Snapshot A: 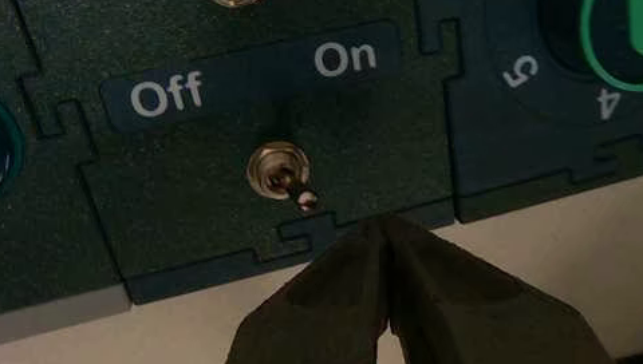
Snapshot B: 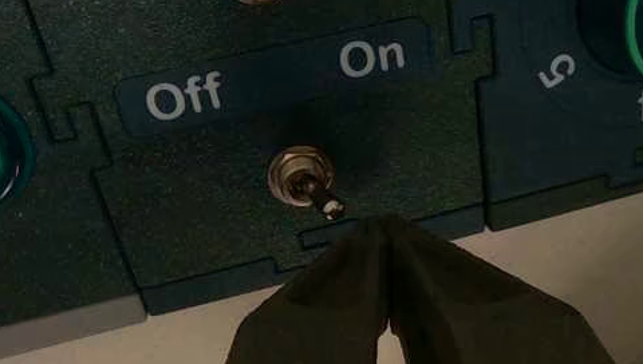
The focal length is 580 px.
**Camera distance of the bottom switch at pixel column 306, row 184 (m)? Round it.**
~0.15 meters.

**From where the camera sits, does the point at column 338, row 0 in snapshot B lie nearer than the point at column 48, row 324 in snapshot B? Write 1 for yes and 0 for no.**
1

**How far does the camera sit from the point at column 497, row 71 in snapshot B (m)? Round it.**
~0.15 meters.

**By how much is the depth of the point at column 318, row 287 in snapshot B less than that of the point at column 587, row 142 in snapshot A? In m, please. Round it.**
0.08 meters.

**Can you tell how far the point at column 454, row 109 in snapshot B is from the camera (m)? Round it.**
~0.15 meters.

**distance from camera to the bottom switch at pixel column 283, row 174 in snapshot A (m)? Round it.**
~0.16 meters.

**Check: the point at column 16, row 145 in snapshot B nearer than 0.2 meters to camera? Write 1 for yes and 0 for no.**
1

